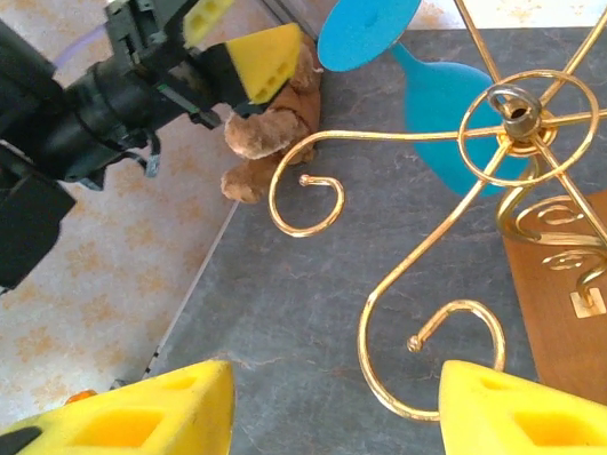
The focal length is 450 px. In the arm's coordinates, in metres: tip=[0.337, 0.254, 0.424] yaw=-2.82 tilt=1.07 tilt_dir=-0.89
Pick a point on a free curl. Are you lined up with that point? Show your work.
Free curl: at (457, 343)
Spot straight below the gripper: (588, 443)
Gap right in the image: about -0.105 m
Gap up in the image: about 0.100 m
Image right, in the arm's axes = (cos(yaw), sin(yaw)) = (cos(-2.82), sin(-2.82)) = (-0.949, -0.316)
Image up, in the arm's axes = (-sin(yaw), cos(yaw)) = (0.316, -0.949)
Move = gap right * image right + gap up * image up = -0.105 * (-0.949, -0.316) + 0.100 * (0.316, -0.949) = (0.131, -0.062) m
Target = tip + move = (0.337, 0.254) + (0.131, -0.062) = (0.468, 0.192) m
Distance to move = sqrt(0.131^2 + (-0.062)^2) = 0.145 m
Lined up (within 0.02 m)? 0.145 >= 0.02, so no
